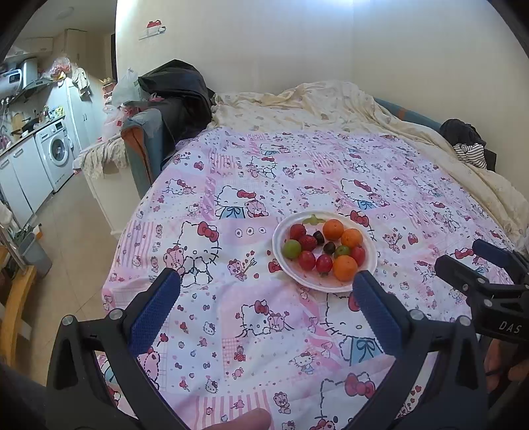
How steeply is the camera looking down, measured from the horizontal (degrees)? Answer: 40
